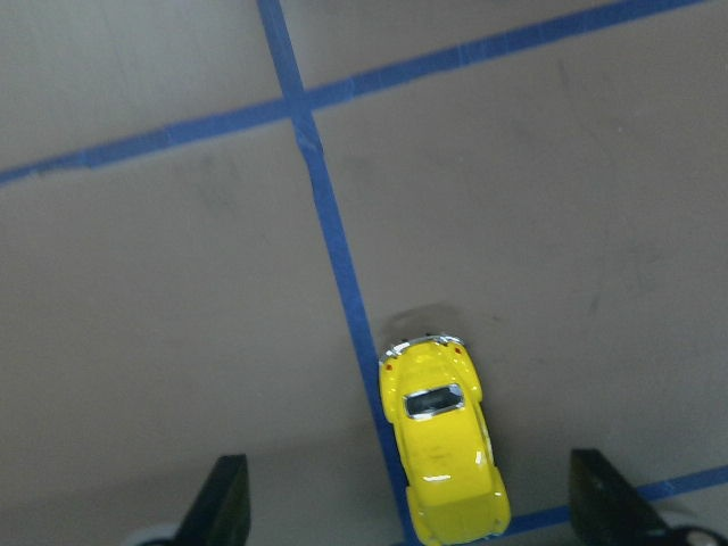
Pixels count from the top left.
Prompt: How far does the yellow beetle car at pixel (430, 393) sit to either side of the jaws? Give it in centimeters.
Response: Right by 1.4cm.

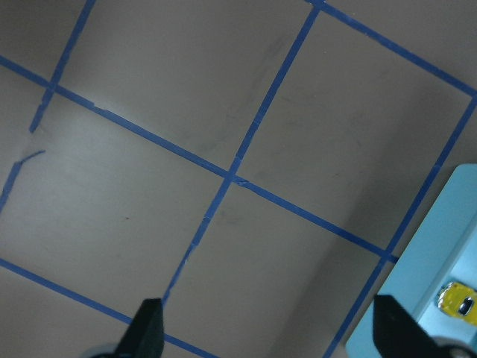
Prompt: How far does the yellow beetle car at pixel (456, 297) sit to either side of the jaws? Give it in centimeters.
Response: Right by 27.1cm.

